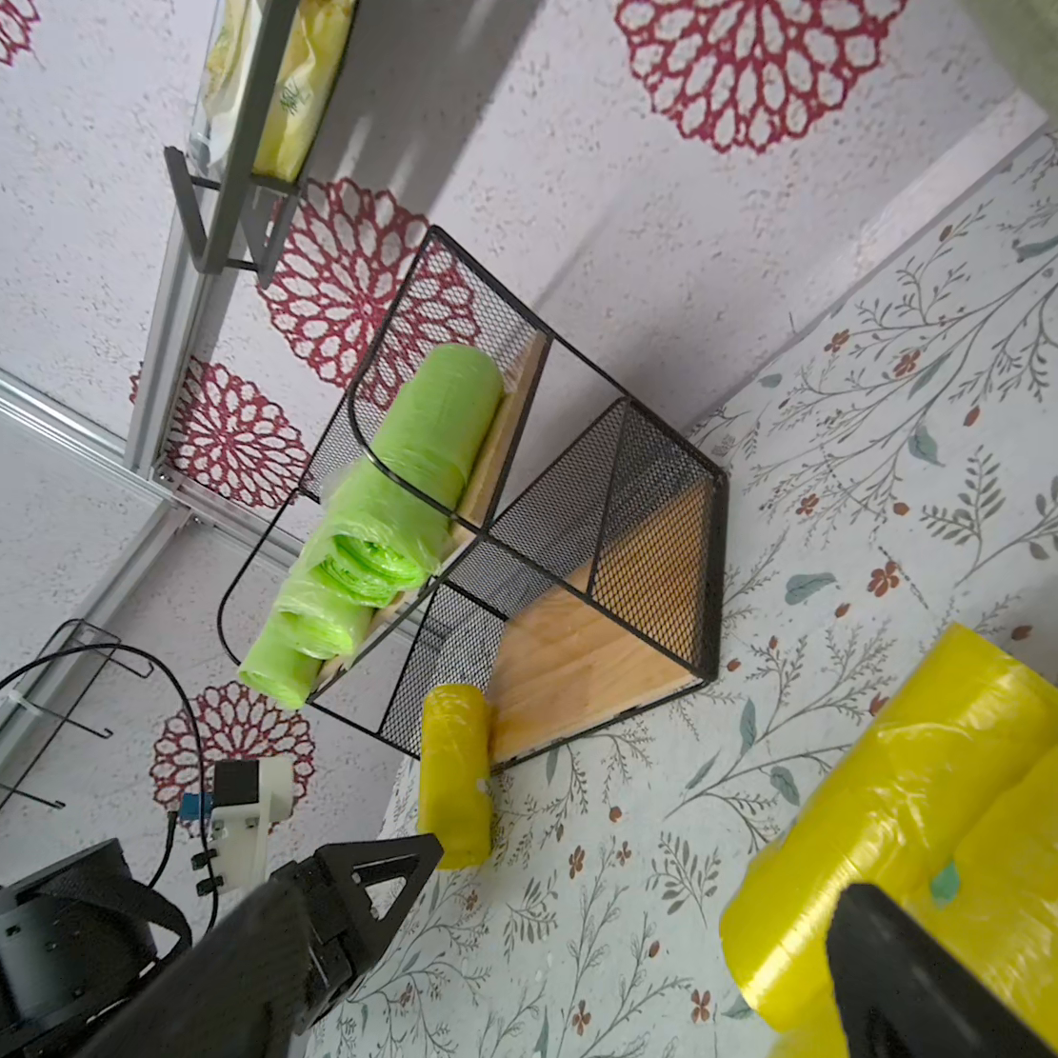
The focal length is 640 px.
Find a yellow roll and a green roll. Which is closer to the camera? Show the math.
Yellow roll: at (975, 716), depth ≈ 19.3 cm
Green roll: at (277, 672), depth ≈ 47.1 cm
Compare the depths: 19.3 < 47.1
Closer: yellow roll
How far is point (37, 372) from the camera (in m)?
0.725
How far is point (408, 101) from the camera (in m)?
0.466
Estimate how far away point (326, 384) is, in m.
0.669
